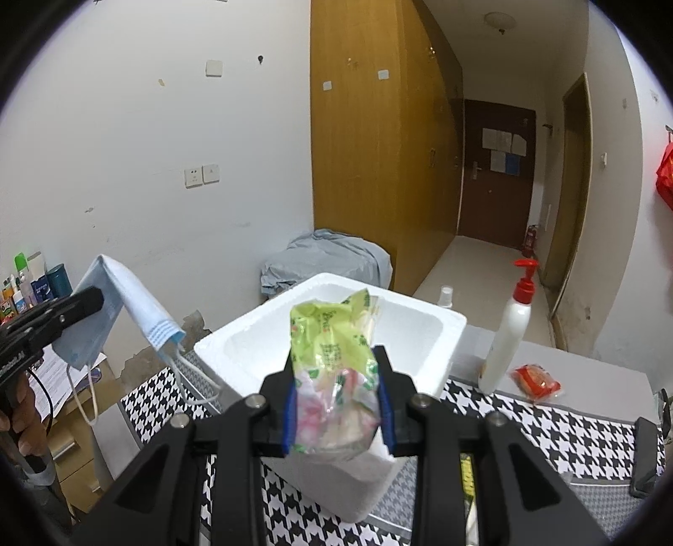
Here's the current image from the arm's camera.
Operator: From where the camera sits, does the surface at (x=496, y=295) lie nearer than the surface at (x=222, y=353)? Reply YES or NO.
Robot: NO
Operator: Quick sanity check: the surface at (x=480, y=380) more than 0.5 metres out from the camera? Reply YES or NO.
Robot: NO
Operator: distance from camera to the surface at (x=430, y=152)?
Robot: about 1.61 metres
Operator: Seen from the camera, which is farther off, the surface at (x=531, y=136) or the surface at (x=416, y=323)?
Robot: the surface at (x=531, y=136)
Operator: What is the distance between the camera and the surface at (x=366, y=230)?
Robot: about 1.49 metres
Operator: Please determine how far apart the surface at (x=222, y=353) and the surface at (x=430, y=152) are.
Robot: about 1.92 metres
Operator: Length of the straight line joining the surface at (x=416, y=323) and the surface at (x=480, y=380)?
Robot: about 0.18 metres
